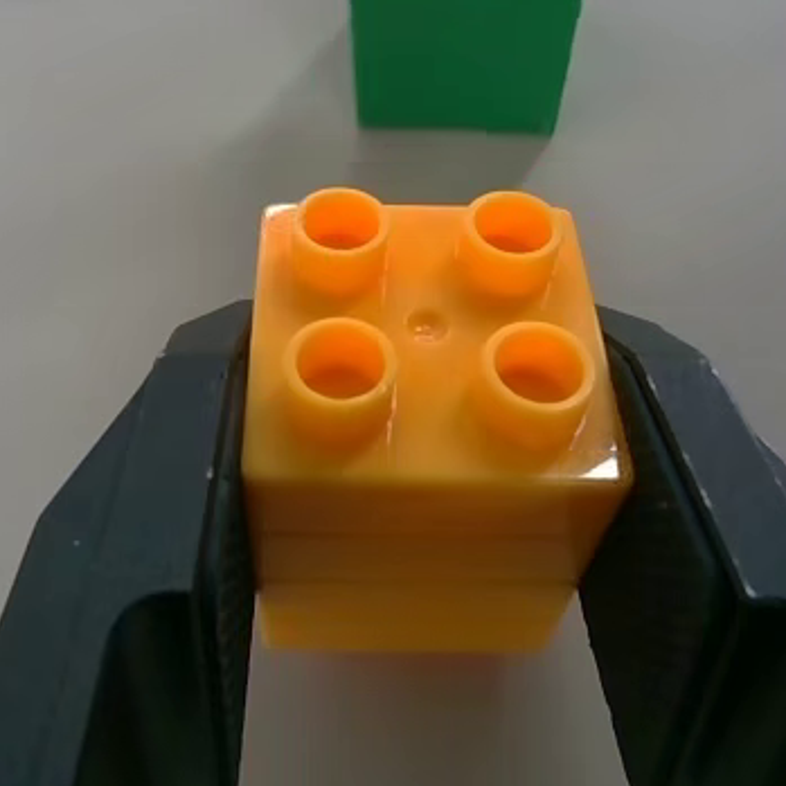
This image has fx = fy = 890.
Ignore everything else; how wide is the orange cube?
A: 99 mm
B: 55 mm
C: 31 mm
C
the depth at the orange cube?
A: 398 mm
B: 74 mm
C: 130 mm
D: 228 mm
B
